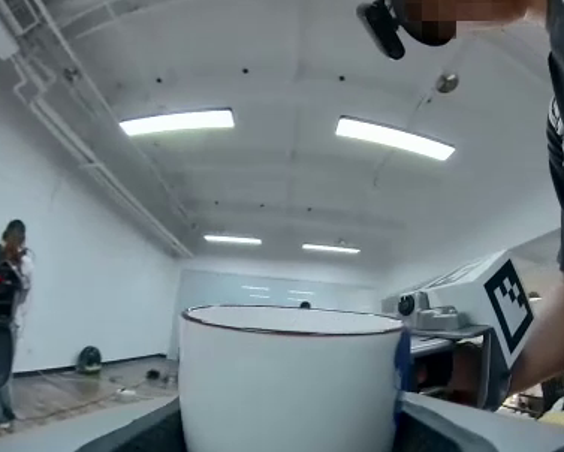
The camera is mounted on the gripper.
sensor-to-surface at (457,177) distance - 334 centimetres
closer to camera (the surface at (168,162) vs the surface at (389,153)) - The surface at (389,153)
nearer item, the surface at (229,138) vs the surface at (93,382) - The surface at (93,382)
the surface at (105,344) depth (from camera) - 296 centimetres
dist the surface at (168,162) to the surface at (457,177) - 511 centimetres
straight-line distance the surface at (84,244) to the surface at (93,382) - 203 centimetres
